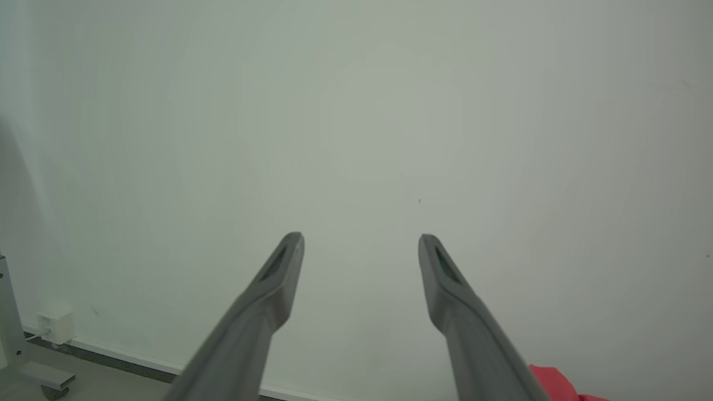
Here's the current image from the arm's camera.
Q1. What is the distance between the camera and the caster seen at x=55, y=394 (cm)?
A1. around 69.7 cm

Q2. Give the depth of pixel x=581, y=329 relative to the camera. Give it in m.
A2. around 0.547 m

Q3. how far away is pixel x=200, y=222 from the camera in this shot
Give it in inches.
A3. around 27.5 in

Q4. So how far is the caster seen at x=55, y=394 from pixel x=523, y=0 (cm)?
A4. around 137.2 cm

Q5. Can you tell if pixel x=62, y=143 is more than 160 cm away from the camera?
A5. no

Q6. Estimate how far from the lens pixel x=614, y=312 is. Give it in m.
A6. around 0.527 m

